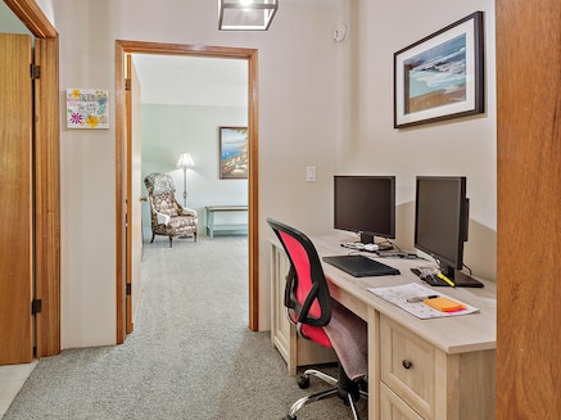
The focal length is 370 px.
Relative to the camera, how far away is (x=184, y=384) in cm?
211

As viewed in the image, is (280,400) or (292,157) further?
(292,157)

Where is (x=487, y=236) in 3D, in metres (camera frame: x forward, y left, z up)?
(1.75, -0.87, -0.11)

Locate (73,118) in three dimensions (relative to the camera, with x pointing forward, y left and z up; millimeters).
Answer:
(2280, 1374, 604)

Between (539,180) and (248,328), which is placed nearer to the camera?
(539,180)

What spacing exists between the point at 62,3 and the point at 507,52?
2.62m

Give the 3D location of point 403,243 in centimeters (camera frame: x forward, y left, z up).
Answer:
(233, -71, -19)

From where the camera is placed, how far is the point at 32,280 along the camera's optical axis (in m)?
2.24

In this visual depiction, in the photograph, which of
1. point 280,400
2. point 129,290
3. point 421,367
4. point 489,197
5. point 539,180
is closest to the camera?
point 539,180

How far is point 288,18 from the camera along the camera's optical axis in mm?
2712

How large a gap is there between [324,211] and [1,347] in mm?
2344

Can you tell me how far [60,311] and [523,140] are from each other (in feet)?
8.70

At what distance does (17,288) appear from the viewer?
85.5 inches

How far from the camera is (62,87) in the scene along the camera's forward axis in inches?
88.8

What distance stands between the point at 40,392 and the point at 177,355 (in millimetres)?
794

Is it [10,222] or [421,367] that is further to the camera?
[10,222]

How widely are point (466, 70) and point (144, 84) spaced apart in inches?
176

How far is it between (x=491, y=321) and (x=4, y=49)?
2795mm

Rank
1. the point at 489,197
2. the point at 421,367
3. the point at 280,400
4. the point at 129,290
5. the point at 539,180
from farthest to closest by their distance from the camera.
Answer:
the point at 129,290 → the point at 280,400 → the point at 489,197 → the point at 421,367 → the point at 539,180

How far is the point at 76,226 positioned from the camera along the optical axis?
2372 millimetres

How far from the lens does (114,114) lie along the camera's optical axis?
237 centimetres

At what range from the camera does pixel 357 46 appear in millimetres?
2642

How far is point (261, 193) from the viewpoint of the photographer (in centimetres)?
275
